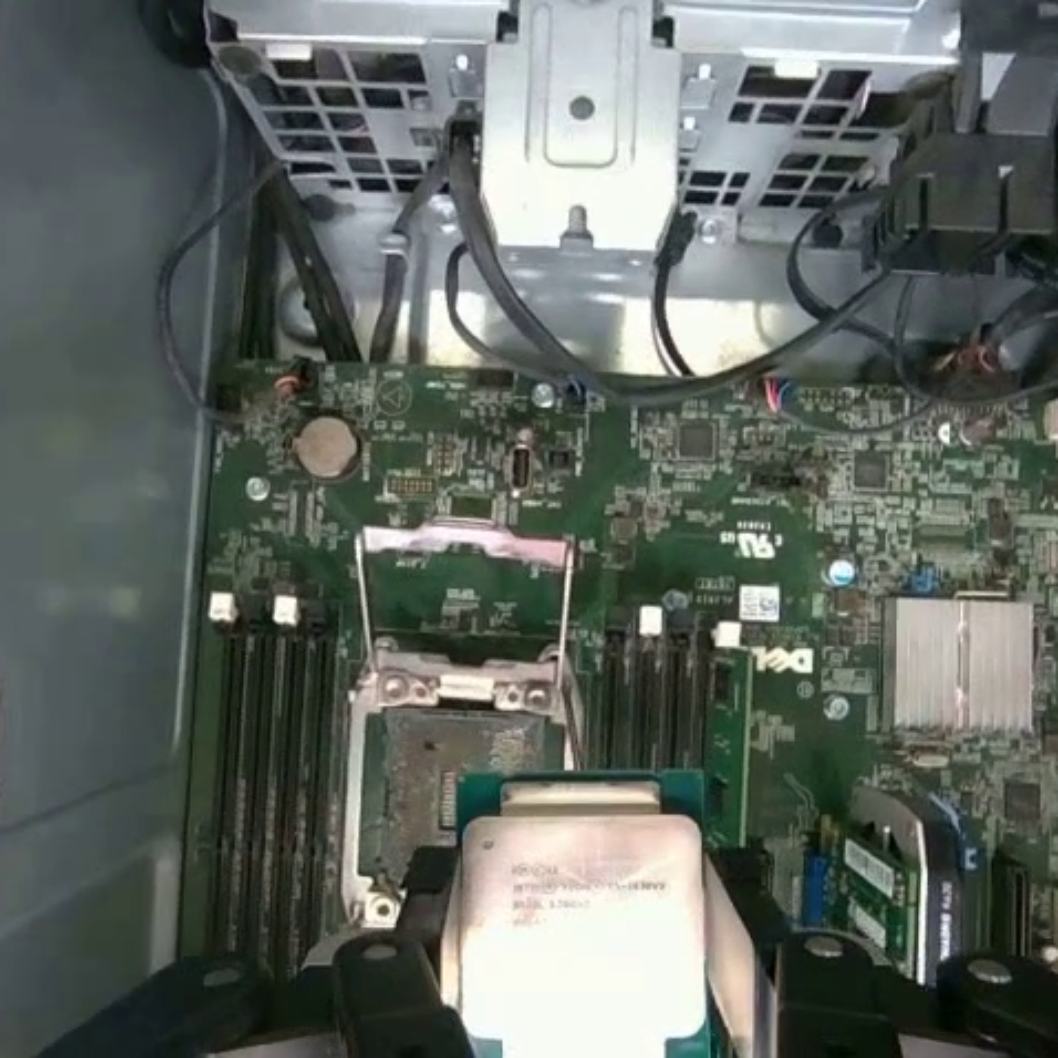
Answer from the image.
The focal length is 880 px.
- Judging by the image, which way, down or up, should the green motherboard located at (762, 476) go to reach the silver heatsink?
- Down
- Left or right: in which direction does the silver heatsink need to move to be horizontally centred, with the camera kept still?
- Left
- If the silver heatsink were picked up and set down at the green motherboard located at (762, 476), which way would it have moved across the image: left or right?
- Left
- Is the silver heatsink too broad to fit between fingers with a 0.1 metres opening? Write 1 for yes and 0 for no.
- 0
